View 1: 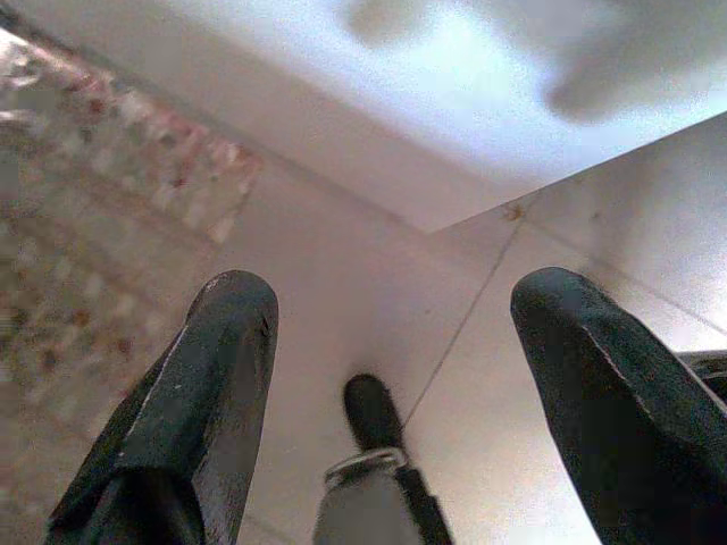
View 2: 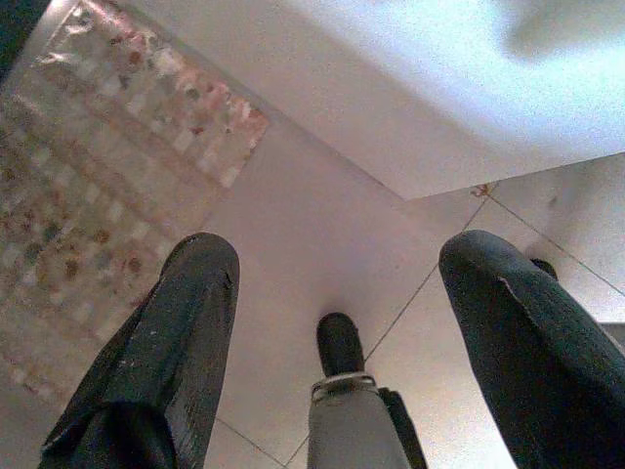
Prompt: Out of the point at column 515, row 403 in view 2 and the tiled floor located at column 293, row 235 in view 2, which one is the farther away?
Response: The tiled floor located at column 293, row 235 in view 2.

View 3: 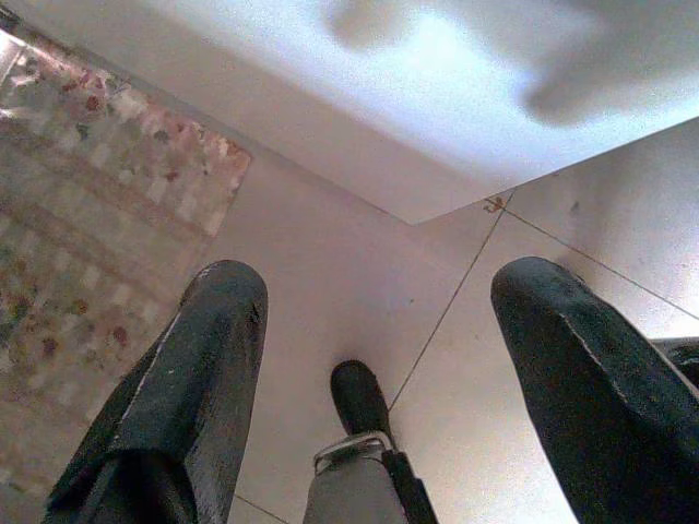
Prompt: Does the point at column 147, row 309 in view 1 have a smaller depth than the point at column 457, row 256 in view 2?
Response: No.

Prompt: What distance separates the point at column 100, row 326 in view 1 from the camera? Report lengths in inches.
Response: Roughly 25.4 inches.

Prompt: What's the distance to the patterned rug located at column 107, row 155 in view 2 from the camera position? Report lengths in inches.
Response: Roughly 25.3 inches.

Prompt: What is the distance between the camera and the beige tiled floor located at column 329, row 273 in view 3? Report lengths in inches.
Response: Roughly 25.5 inches.

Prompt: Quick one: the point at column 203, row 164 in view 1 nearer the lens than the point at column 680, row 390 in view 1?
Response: No.

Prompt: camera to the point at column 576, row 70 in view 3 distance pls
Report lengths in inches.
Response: Roughly 5.9 inches.

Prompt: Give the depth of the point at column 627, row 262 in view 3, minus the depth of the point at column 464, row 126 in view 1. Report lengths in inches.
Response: 16.8 inches.

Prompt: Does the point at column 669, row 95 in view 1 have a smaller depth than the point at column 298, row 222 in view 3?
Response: Yes.

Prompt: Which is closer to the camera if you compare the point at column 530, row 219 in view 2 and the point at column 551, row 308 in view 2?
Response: The point at column 551, row 308 in view 2.

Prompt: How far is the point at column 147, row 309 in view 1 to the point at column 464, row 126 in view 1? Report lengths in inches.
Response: Roughly 22.2 inches.

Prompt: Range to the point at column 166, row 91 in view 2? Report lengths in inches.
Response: Roughly 25.0 inches.

